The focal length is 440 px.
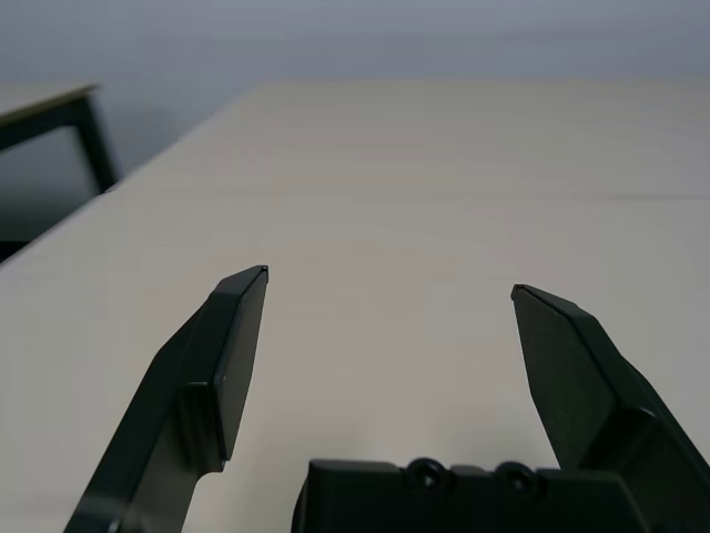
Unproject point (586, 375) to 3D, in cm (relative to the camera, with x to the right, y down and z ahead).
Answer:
(4.8, 2.2, 9.0)

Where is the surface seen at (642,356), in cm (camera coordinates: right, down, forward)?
(14.8, 4.5, 22.4)

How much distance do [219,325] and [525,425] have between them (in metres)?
0.156

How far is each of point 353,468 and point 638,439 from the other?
0.055m

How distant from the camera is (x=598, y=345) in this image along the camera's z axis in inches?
3.59

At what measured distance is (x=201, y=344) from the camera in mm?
88

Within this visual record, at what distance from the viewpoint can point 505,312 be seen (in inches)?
10.12

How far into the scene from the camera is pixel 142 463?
67 millimetres

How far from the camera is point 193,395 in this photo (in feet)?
0.264

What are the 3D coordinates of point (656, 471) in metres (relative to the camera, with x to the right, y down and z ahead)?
(0.053, 0.036, 0.076)

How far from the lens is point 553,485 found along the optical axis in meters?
0.061

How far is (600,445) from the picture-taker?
0.276 feet

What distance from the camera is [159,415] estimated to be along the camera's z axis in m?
0.074

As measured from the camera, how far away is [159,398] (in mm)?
77
